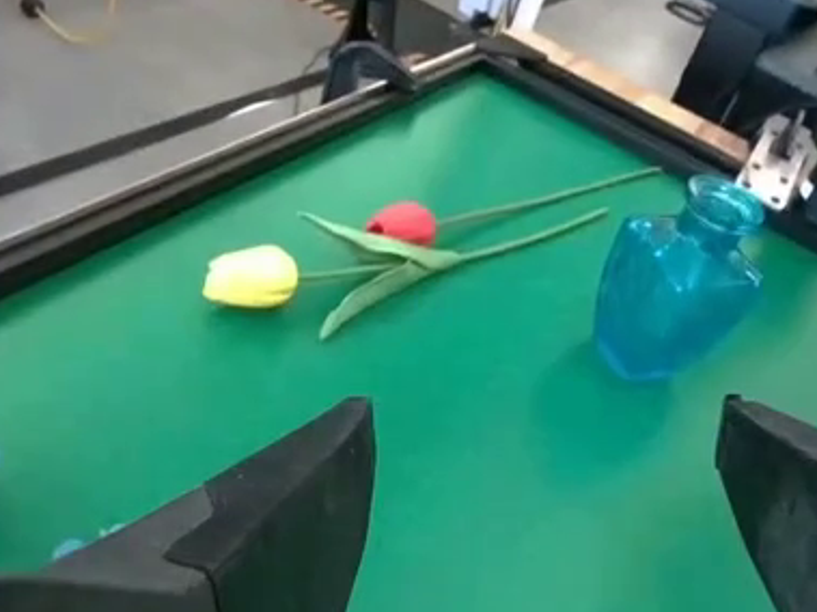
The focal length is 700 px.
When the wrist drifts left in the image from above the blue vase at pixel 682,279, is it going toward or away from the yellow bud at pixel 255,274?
toward
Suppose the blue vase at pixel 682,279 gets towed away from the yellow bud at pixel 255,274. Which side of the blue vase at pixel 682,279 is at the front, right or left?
right
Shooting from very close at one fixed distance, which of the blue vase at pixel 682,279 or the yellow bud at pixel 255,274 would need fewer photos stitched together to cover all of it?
the yellow bud
